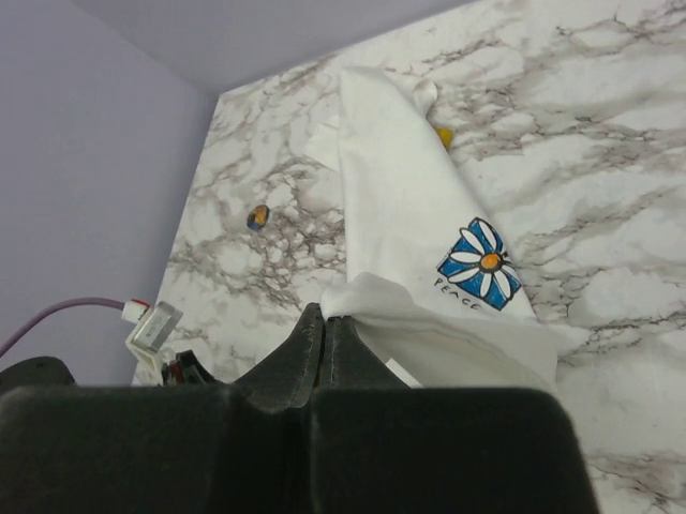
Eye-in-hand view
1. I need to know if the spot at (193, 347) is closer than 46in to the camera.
yep
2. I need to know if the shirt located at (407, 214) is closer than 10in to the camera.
nope
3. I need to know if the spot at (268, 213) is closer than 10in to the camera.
nope
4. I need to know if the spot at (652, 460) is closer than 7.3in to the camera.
nope
